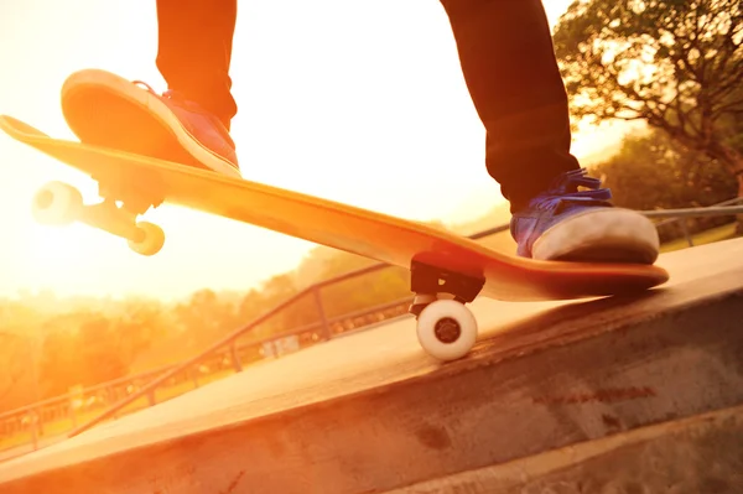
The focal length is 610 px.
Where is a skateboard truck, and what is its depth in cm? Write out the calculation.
Pixel: (99, 214)
Opposite edges: (35, 196), (164, 235)
Span in pixels = √((164 - 35)² + (235 - 196)²) = 135 px
Real span ≈ 16.2 cm
Depth = focal length · real span / span in pixels = 610 · 16.2 / 135 = 73.2 cm
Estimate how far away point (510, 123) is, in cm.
65.2
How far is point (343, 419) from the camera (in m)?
0.49
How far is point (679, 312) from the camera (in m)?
0.47
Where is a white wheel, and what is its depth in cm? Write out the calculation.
Pixel: (446, 329)
Opposite edges: (431, 303), (462, 355)
Span in pixels = √((462 - 431)² + (355 - 303)²) = 61 px
Real span ≈ 5.5 cm
Depth = focal length · real span / span in pixels = 610 · 5.5 / 61 = 55.0 cm
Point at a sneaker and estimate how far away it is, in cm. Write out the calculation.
Pixel: (145, 121)
Opposite edges: (62, 92), (235, 154)
Span in pixels = √((235 - 62)² + (154 - 92)²) = 184 px
Real span ≈ 21.9 cm
Depth = focal length · real span / span in pixels = 610 · 21.9 / 184 = 72.6 cm
